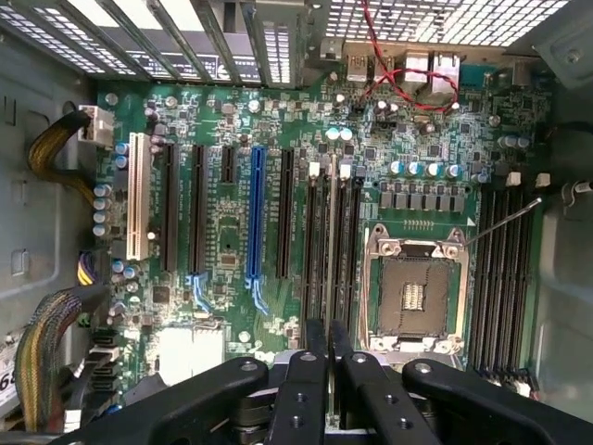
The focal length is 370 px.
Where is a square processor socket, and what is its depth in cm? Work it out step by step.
Position in the image: (412, 288)
Edge pixels: (411, 335), (416, 258)
Span in the image = √((416 - 411)² + (335 - 258)²) = 77 px
True span ≈ 5.6 cm
Depth = focal length · true span / span in the image = 370 · 5.6 / 77 = 26.9 cm
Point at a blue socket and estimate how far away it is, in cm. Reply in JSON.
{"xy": [255, 213], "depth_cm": 24.9}
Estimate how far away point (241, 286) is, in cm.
26.2
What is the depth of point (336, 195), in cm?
25.6
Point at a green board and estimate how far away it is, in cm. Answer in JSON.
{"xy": [223, 241], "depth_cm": 26.0}
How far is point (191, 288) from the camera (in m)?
0.261
